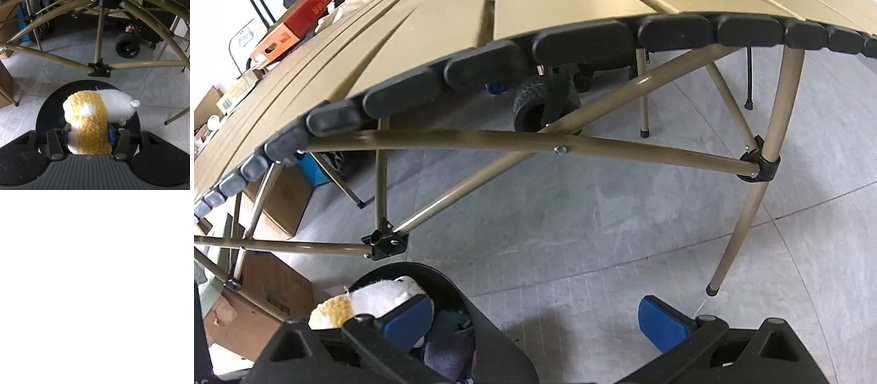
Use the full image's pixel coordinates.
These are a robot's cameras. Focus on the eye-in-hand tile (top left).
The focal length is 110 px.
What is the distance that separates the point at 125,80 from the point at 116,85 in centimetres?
6.6

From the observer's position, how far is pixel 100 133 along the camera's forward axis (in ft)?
0.383

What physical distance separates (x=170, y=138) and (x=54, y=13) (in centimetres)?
69.4

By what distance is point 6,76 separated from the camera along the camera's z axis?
49.8cm

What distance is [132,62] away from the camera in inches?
8.42

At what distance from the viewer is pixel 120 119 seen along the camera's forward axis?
0.518ft

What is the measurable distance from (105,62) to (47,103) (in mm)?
538

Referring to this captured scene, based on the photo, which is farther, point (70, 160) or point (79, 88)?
point (79, 88)

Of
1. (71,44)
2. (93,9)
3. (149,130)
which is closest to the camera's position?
(93,9)

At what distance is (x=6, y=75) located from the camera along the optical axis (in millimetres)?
502

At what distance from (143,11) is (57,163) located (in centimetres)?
18.2

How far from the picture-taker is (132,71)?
661 mm

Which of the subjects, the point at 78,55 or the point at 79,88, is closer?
the point at 79,88

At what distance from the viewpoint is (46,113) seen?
0.733 feet

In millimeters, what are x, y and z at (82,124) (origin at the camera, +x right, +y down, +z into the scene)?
(-14, 34, 119)

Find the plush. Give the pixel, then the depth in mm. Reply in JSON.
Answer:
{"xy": [99, 112], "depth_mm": 133}

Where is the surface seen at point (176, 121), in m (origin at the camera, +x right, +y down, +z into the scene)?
(0.499, 0.156, 0.514)

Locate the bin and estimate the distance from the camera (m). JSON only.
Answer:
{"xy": [46, 115], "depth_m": 0.223}

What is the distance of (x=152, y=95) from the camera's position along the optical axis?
23.10 inches
